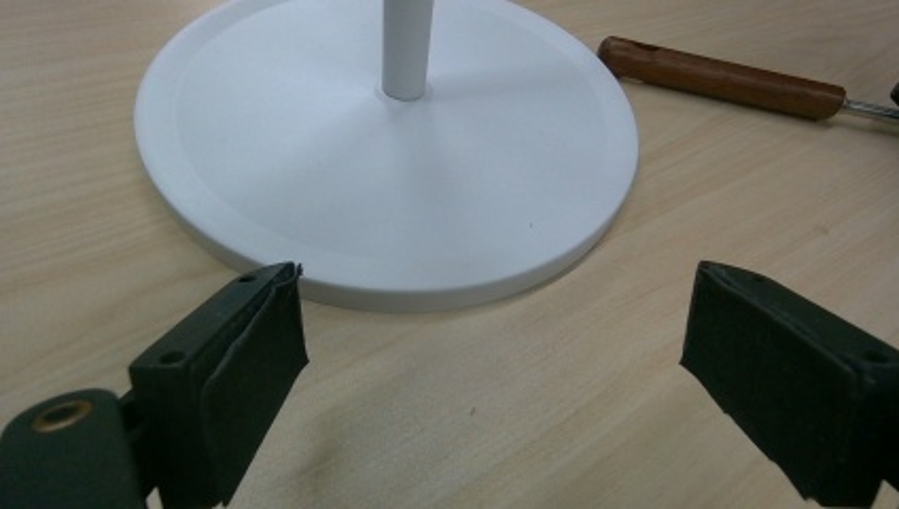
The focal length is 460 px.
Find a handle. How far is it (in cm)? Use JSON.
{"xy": [666, 68], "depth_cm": 23.7}
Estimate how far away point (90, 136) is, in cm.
17.9
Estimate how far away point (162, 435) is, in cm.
6.1
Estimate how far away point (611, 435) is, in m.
0.14
